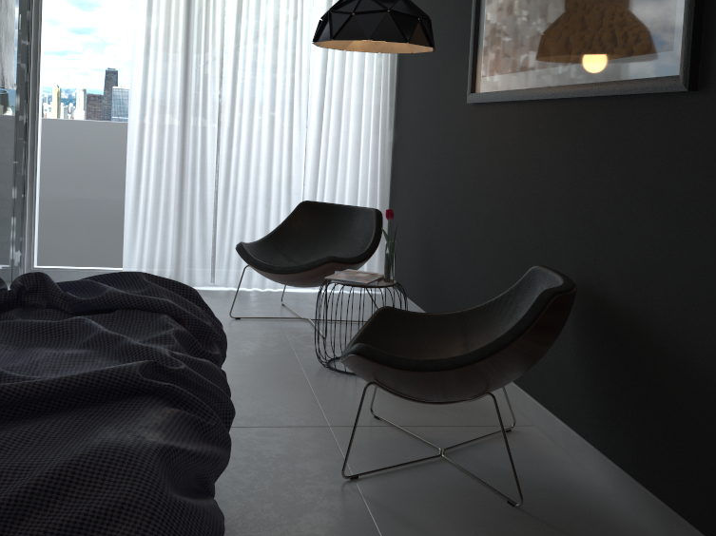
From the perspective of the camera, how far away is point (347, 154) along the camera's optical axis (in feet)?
19.3

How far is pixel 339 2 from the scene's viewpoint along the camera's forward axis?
3894mm

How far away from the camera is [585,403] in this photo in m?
3.14

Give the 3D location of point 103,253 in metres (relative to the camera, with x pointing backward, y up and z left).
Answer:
(-5.78, 0.10, 1.77)

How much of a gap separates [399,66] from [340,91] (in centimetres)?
45

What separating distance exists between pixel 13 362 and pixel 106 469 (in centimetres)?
69

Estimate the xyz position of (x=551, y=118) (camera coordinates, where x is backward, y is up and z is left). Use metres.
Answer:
(-3.41, 0.61, -0.79)

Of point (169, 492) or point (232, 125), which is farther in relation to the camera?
point (232, 125)

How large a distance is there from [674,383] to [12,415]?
185 cm

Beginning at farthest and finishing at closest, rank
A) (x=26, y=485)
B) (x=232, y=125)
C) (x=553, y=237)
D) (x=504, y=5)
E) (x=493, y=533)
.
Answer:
1. (x=232, y=125)
2. (x=504, y=5)
3. (x=553, y=237)
4. (x=493, y=533)
5. (x=26, y=485)

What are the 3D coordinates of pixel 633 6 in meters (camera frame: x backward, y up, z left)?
(-2.78, 0.88, -0.92)

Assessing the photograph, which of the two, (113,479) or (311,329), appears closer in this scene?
(113,479)

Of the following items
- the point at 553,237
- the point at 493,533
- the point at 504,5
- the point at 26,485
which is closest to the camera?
the point at 26,485

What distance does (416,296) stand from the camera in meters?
5.29

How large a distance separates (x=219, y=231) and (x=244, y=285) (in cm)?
43

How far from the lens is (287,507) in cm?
266

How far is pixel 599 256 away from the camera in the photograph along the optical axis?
3035mm

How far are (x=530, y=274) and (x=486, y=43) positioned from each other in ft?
4.64

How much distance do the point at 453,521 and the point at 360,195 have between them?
3.58 meters

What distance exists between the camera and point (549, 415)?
11.2 ft

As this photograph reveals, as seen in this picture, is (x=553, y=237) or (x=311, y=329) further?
(x=311, y=329)

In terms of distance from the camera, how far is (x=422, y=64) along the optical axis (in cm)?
524

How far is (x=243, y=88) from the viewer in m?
5.66
